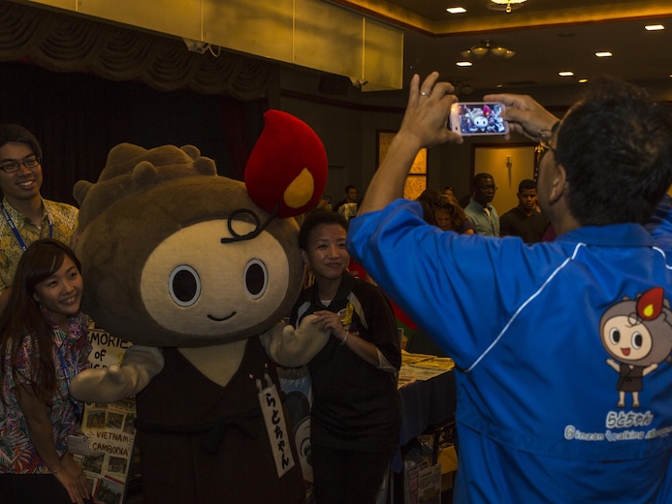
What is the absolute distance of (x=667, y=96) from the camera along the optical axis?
1367 cm

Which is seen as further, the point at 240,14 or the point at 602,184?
the point at 240,14

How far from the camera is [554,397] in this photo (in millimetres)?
1195

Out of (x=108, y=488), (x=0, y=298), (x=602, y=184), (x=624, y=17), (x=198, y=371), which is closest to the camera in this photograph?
(x=602, y=184)

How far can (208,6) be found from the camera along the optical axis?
5806 millimetres

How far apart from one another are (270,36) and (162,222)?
4.66m

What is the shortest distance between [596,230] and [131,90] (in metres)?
10.7

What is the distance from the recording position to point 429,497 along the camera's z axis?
10.6 ft

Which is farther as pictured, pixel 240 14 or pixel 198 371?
pixel 240 14

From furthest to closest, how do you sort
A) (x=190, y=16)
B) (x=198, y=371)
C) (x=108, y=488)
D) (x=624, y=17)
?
(x=624, y=17), (x=190, y=16), (x=108, y=488), (x=198, y=371)

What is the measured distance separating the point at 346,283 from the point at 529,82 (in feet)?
40.7

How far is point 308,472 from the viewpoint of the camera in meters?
2.93

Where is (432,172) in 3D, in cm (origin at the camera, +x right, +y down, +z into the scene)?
(192, -160, 1589)

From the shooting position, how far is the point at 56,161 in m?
10.7

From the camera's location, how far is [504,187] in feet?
50.6

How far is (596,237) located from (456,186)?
1488 cm

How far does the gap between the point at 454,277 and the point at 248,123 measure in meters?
9.05

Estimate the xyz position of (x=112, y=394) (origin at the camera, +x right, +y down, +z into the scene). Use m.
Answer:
(-0.59, 0.37, 2.07)

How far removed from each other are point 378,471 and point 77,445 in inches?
38.1

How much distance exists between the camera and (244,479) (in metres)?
2.21

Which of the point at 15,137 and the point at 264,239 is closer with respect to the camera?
the point at 264,239

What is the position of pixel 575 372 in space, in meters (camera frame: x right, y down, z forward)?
(0.36, 0.18, 1.18)

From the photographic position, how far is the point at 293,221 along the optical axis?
236 centimetres
